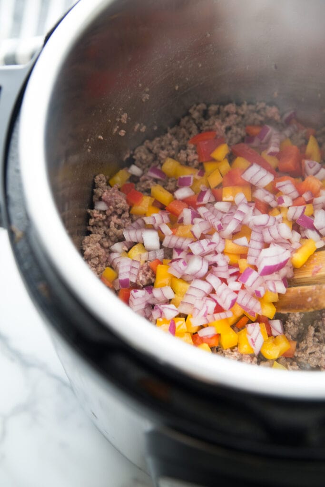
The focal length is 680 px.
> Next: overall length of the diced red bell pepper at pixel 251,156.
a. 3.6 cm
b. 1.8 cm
a
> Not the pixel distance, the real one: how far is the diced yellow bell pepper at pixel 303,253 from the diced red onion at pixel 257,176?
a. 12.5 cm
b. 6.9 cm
b
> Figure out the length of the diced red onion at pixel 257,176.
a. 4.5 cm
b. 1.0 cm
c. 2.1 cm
c
